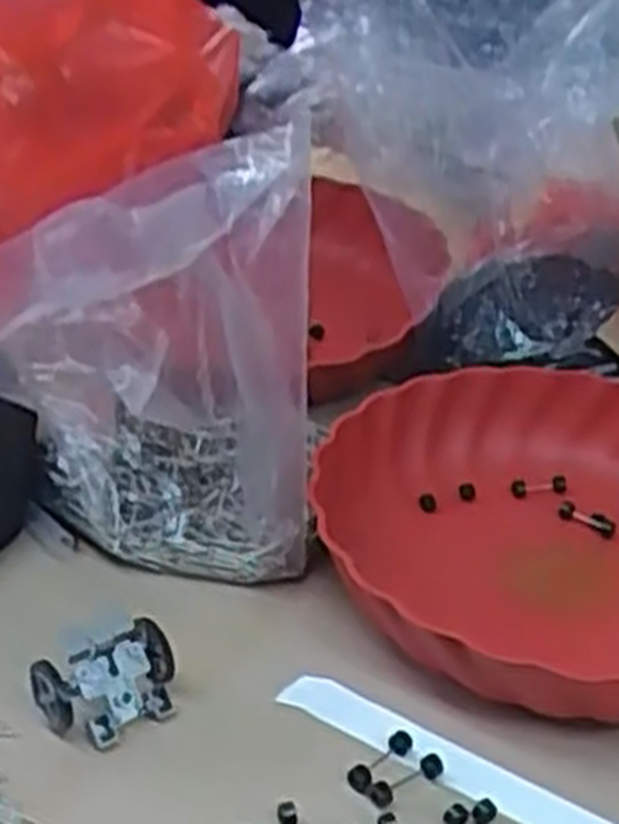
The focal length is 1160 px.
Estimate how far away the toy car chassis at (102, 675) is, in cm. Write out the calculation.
Endpoints: (36, 706), (172, 647)
Physical span ≈ 5.6 cm
Span in pixels = √((172 − 36)² + (706 − 647)²) = 148 px
Depth = focal length × physical span ÷ span in pixels = 1160 × 5.6 ÷ 148 = 43.9 cm
